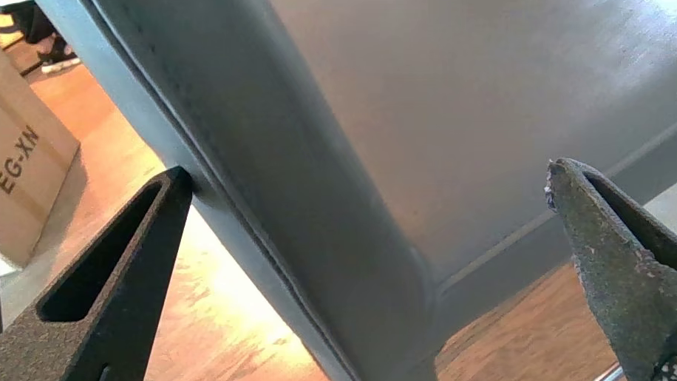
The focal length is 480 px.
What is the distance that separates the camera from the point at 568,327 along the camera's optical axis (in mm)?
701

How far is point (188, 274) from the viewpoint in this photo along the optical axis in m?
1.02

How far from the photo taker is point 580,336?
0.69 meters

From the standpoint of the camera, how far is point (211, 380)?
0.83m

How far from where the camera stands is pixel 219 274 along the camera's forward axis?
99.7 centimetres

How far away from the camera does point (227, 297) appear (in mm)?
949

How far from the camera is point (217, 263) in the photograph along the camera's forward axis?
102.4 centimetres

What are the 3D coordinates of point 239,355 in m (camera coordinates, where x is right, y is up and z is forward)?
(-0.181, -0.300, 0.852)

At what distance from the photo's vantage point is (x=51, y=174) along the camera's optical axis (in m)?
1.38

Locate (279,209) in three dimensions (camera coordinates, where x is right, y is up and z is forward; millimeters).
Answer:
(-17, -5, 134)

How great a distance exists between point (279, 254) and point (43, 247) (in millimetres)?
1346

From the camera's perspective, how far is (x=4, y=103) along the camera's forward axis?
127.1 cm

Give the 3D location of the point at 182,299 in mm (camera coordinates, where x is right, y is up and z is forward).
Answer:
(-326, -227, 976)
